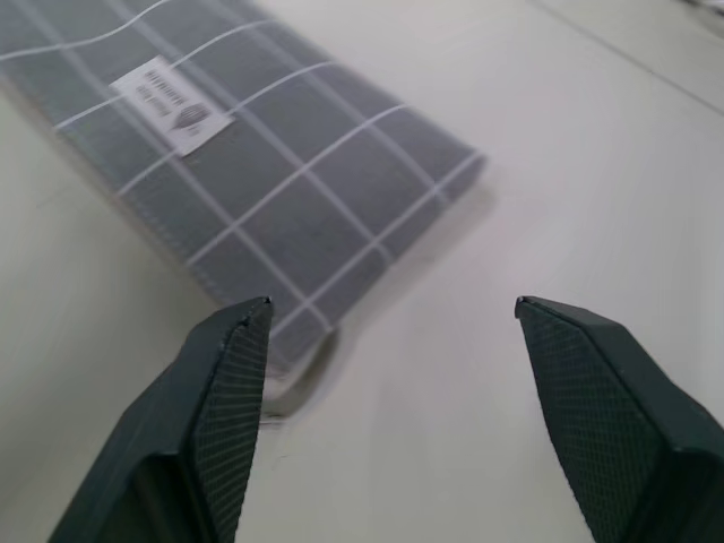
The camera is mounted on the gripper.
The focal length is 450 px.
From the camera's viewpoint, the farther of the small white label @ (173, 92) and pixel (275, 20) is pixel (275, 20).
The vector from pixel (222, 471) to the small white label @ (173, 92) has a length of 0.172 m.
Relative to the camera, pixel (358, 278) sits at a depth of 0.166 m.
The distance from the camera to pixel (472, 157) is 0.194 m.
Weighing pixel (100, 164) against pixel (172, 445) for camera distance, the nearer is pixel (172, 445).
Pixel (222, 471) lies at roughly 0.066 m from the camera.
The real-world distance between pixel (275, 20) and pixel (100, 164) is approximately 0.114 m.
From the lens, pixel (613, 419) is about 0.065 m away.
